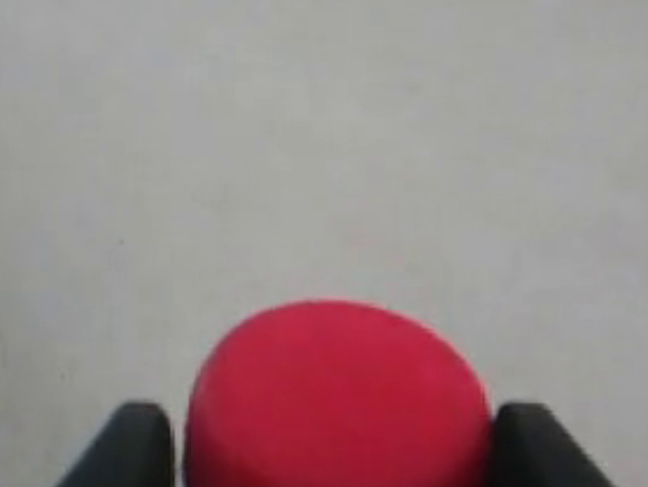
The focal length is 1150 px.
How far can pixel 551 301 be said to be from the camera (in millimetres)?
317

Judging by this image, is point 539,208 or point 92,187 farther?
point 92,187

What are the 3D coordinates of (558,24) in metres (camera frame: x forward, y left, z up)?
(0.348, -0.072, 0.067)

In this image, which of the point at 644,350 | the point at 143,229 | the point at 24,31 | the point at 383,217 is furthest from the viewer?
the point at 24,31

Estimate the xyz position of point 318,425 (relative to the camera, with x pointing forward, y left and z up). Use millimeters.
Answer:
(111, 1, -17)

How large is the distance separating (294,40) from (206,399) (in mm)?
327

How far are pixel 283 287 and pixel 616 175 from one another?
0.402 feet

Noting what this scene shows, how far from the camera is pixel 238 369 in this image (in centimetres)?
11.5

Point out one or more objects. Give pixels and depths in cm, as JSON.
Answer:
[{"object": "cap", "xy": [336, 467], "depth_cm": 10.9}]

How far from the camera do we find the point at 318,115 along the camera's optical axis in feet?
1.33

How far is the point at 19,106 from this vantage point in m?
0.54

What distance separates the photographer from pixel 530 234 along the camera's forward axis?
0.33m

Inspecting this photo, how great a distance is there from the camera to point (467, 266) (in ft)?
1.12

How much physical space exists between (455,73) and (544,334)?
9.8 cm

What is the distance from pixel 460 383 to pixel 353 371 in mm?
11

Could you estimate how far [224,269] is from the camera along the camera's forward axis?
1.342 ft

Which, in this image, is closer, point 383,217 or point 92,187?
point 383,217

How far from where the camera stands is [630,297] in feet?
0.99
